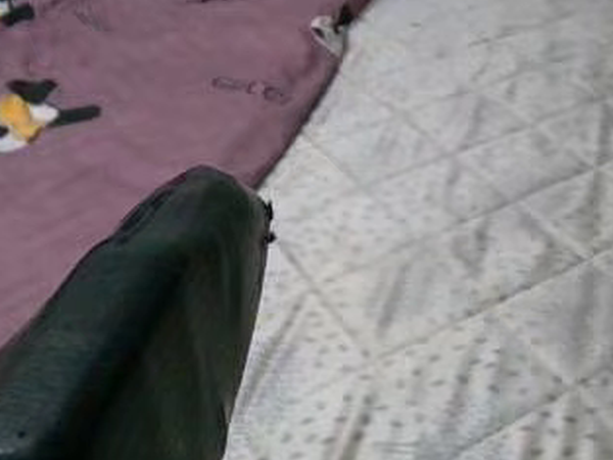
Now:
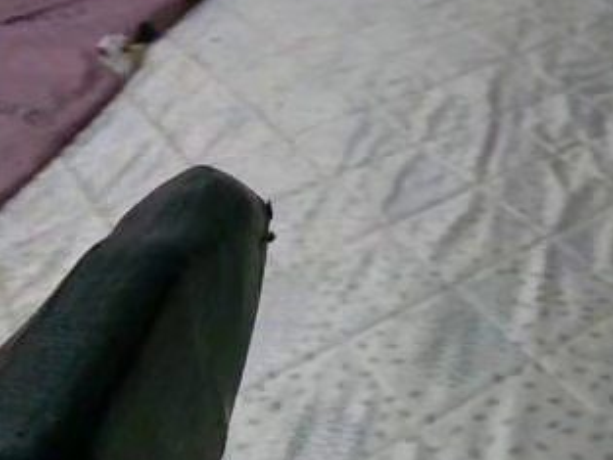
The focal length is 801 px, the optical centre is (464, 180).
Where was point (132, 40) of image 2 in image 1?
[337, 21]
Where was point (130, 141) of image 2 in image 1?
[368, 122]
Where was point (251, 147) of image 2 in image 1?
[500, 132]
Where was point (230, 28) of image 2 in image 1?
[426, 14]
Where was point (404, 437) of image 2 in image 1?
out of view
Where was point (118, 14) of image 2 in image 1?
out of view
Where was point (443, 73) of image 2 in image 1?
out of view
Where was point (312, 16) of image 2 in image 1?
[506, 5]
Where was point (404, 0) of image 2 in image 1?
out of view
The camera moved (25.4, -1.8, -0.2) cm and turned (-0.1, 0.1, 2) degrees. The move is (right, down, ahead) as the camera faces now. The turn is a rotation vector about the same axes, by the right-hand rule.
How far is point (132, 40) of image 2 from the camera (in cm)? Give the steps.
Same point in image 1: (337, 21)
Lens distortion: small
Corrected for the turn = (337, 21) rotated by (0.1, -0.1, -2) degrees = (330, 24)
Shift in x = 330 - 132 = 198 px
Pixels from centre = 330 - 464 = -134 px
Depth = (focal length × move right - pixels from centre × move ahead) / shift = (801 × 25.4 - (-134) × (-0.2)) / 198 = (20345.4 - 26.8) / 198 = 20318.6 / 198 = 102.6 cm
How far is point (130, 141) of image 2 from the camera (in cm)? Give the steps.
Same point in image 1: (368, 122)
Lens distortion: small
Corrected for the turn = (368, 122) rotated by (0.1, -0.1, -2) degrees = (365, 124)
Shift in x = 365 - 130 = 235 px
Pixels from centre = 365 - 464 = -99 px
Depth = (focal length × move right - pixels from centre × move ahead) / shift = (801 × 25.4 - (-99) × (-0.2)) / 235 = (20345.4 - 19.8) / 235 = 20325.6 / 235 = 86.5 cm
